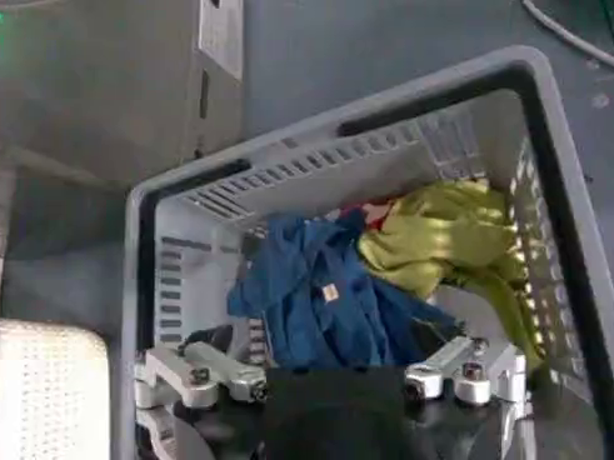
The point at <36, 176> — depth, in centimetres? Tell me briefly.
Somewhere near 46.6 centimetres.
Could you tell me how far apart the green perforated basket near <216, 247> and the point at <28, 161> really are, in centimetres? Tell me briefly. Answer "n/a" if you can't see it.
n/a
